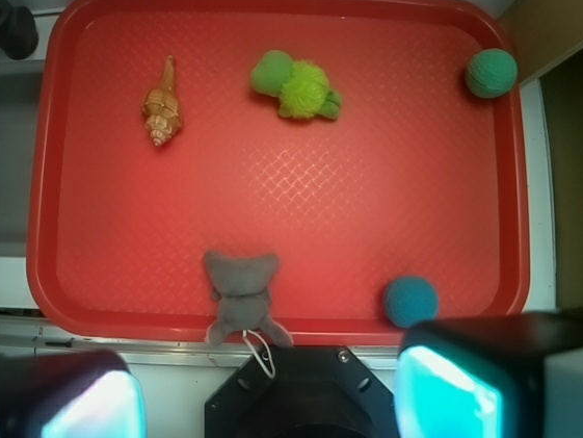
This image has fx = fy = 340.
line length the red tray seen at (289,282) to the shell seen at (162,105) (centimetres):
17.0
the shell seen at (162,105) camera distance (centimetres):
25.8
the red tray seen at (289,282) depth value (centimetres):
27.9
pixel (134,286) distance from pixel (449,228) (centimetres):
26.9
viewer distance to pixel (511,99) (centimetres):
31.0
